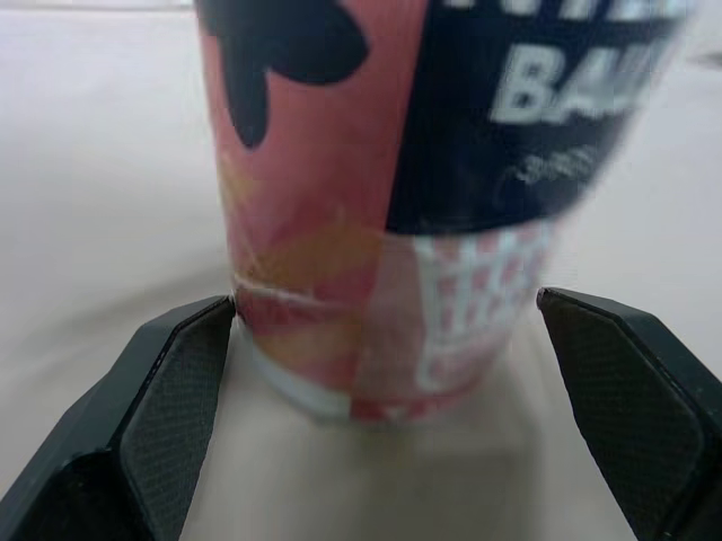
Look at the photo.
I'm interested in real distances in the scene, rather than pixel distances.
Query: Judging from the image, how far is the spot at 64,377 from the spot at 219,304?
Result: Around 1.4 inches
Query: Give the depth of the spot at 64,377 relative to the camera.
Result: Around 3.6 inches
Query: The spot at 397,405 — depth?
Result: Around 3.5 inches
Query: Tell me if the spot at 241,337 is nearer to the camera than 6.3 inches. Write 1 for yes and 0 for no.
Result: 1
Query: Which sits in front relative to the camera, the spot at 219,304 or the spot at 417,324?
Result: The spot at 417,324
